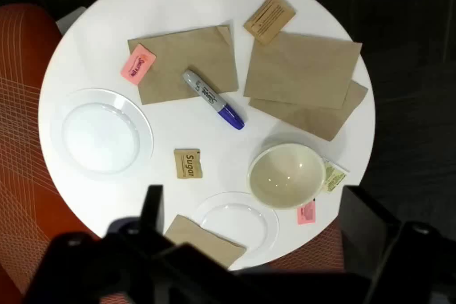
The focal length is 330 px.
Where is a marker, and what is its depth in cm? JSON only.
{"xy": [214, 98], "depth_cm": 54.2}
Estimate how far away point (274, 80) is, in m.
0.536
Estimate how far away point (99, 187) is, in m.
0.658
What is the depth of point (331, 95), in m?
0.545
